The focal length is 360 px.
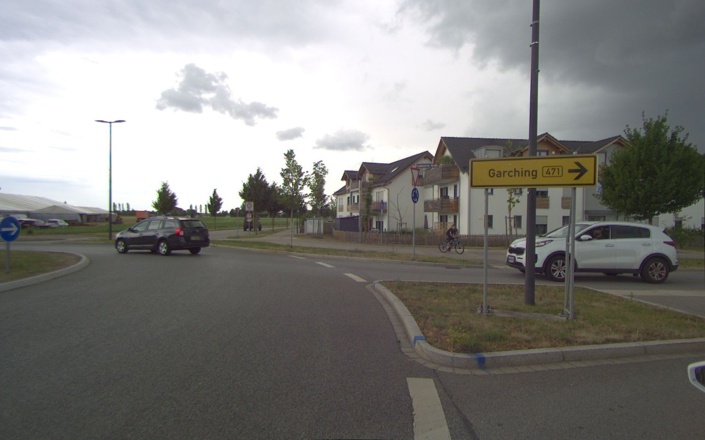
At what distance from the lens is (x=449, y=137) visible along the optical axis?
5.91 m

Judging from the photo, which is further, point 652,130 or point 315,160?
point 315,160

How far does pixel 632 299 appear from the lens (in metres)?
6.65

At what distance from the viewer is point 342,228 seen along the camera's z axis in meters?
37.2

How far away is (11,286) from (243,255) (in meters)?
7.45

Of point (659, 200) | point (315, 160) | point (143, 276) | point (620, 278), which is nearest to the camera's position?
point (143, 276)

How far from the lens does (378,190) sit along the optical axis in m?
45.9

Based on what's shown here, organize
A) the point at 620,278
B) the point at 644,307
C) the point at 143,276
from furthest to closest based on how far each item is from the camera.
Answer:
1. the point at 620,278
2. the point at 143,276
3. the point at 644,307

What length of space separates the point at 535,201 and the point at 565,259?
25304 millimetres

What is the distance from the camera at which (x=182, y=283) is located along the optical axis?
774 cm

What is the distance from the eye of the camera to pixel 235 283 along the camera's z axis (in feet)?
25.9

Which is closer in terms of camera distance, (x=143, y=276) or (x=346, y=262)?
(x=143, y=276)

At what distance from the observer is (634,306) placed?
20.5 ft

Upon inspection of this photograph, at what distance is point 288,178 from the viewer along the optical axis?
65.2 feet

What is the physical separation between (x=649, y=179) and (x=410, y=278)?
15221 millimetres

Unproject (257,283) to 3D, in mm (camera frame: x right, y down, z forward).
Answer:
(-2166, 1292, 8031)

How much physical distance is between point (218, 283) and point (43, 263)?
6157 mm

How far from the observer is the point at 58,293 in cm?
643

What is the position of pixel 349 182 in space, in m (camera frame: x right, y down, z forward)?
(-0.78, -5.57, 51.47)

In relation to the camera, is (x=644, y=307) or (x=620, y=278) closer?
(x=644, y=307)

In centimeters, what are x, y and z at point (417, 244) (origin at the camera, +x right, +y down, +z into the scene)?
(394, 131, 2277)

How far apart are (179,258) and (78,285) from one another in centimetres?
551

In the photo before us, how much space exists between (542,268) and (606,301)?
3.46 meters
